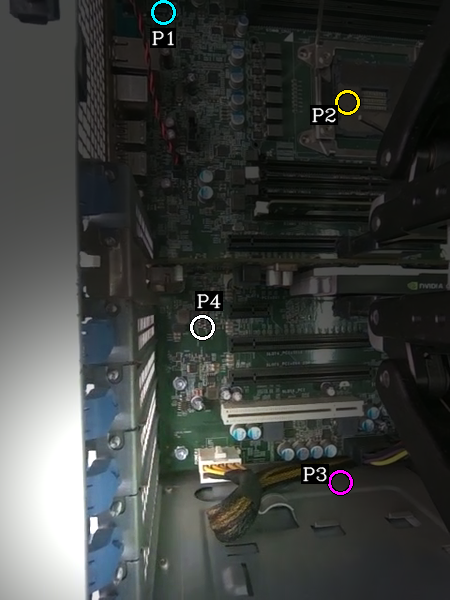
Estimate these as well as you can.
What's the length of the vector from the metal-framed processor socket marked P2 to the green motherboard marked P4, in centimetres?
17.3 centimetres.
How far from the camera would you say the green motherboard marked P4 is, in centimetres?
22.6 centimetres.
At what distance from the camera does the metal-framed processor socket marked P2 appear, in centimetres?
23.8 centimetres.
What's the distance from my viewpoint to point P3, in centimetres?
21.7 centimetres.
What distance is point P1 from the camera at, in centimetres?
22.6 centimetres.
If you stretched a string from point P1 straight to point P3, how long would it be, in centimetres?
30.5 centimetres.
